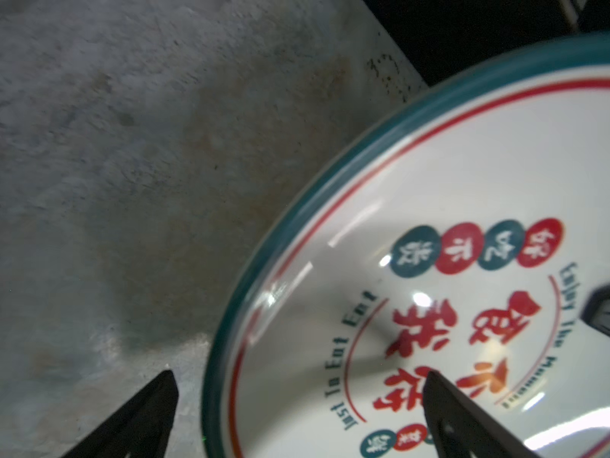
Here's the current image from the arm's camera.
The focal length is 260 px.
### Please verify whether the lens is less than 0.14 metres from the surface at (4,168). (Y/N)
Y

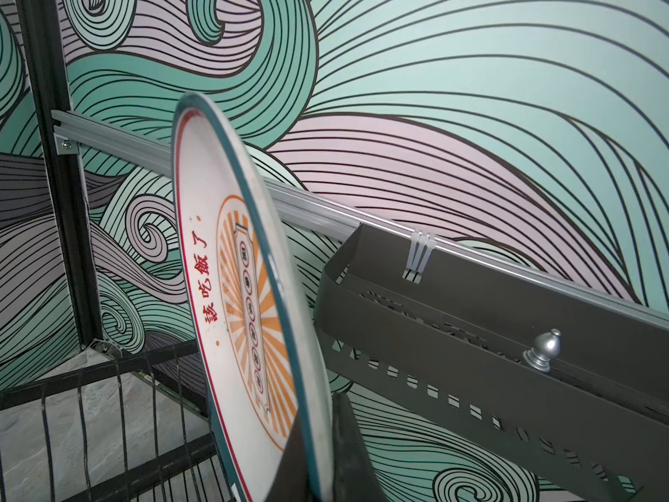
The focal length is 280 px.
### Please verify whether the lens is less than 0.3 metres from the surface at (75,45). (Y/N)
N

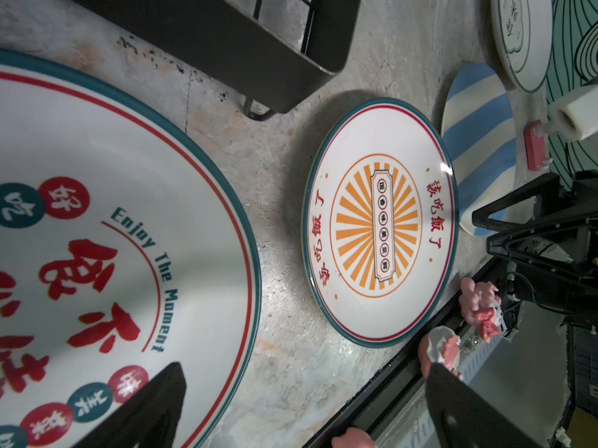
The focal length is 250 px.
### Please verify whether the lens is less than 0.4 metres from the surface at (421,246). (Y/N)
Y

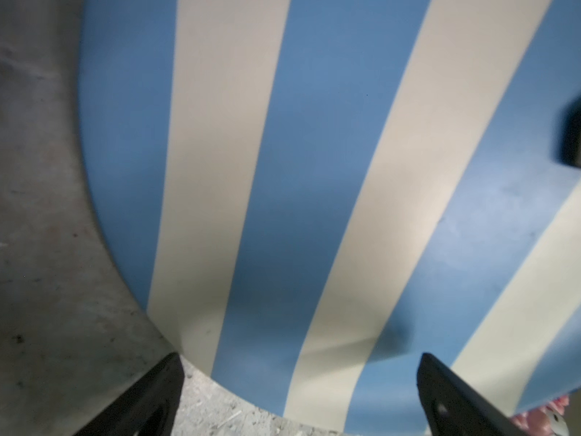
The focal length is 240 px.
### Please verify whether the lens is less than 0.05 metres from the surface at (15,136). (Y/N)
N

